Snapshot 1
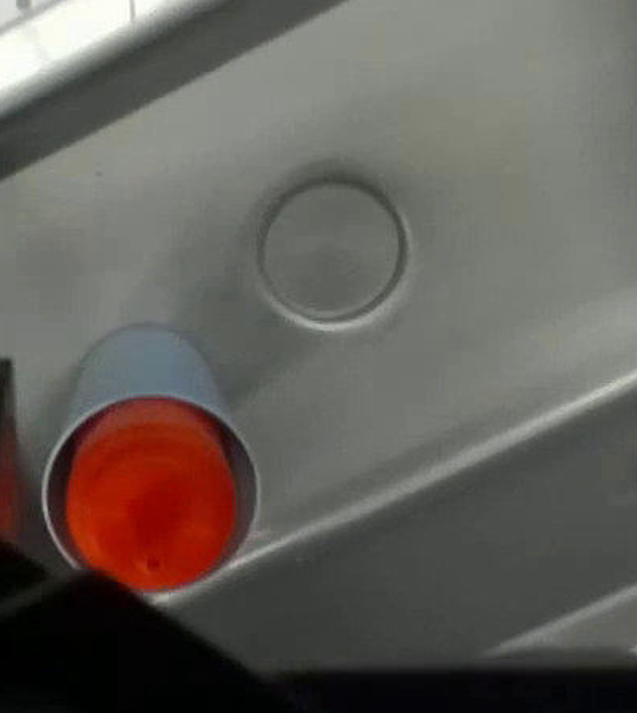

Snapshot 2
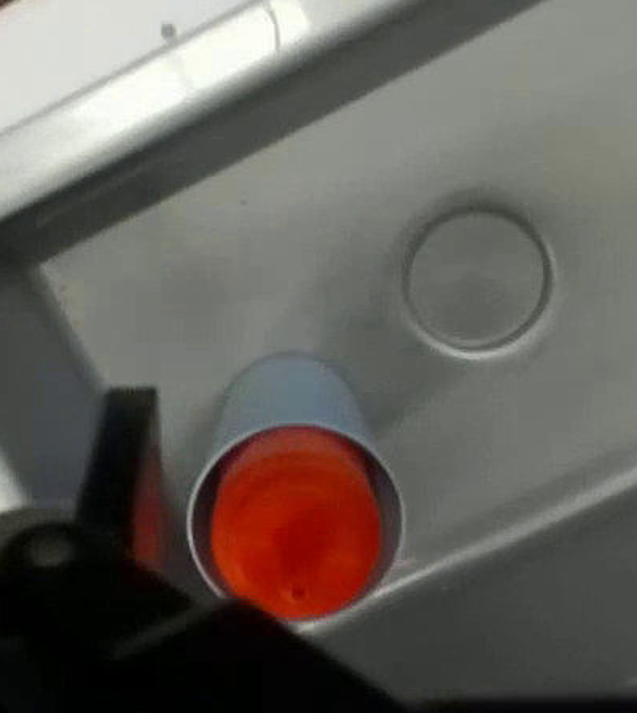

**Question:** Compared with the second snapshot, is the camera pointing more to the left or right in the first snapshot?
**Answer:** right

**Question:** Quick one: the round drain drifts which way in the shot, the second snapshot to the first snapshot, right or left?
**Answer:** left

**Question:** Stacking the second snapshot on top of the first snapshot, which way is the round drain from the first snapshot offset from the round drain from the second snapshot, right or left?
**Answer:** left

